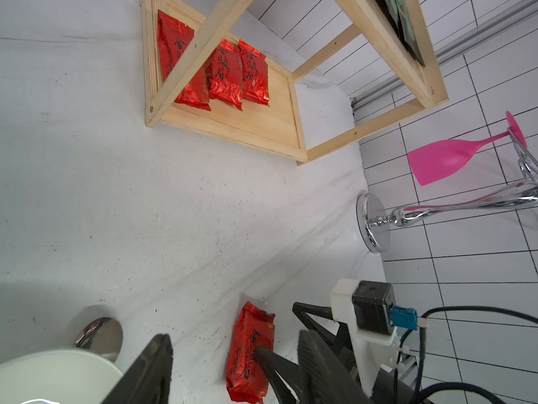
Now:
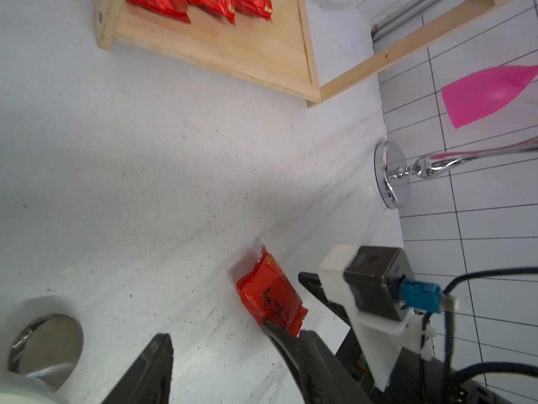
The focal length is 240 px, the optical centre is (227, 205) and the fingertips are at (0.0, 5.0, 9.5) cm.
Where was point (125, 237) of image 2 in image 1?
[155, 264]
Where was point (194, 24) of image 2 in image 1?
[213, 111]
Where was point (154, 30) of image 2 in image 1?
[185, 115]
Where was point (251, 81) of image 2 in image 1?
[252, 147]
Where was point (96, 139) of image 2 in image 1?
[140, 190]
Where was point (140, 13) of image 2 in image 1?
[177, 106]
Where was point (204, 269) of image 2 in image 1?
[211, 294]
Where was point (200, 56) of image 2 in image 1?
[216, 131]
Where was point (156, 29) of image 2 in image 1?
[186, 115]
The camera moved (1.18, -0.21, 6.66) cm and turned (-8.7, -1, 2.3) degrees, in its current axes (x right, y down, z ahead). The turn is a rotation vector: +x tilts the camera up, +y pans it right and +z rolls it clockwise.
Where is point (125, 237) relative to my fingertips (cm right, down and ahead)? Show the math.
In image 1: (155, 264)
Lens distortion: small
Without the rotation = (155, 264) rotated by (8.7, 1, -2.3) degrees = (163, 229)
Disparity in x = 163 - 125 = 38 px
Pixels from centre = 163 - 227 = -64 px
Depth = (focal length * move right - pixels from centre * move ahead) / disparity = (240 * 1.18 - (-64) * 6.66) / 38 = (283.2 - (-426.24)) / 38 = 709.44 / 38 = 18.7 cm
Right of the camera: about -8.0 cm
Down from the camera: about 2.3 cm
Offset = (right, down, depth) - fingertips = (-8.0, 2.3, 18.7) - (0.0, 5.0, 9.5) = (-8.0, -2.7, 9.2) cm
Would the fingertips close on that exact spot? no
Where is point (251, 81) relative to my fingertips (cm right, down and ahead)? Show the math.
In image 1: (252, 147)
Lens distortion: small, but non-square pixels can throw off triangulation
Depth: about 28.4 cm
Right of the camera: about 2.8 cm
Down from the camera: about -13.7 cm
Offset = (right, down, depth) - fingertips = (2.8, -13.7, 28.4) - (0.0, 5.0, 9.5) = (2.8, -18.7, 18.9) cm
Would the fingertips close on that exact spot? no
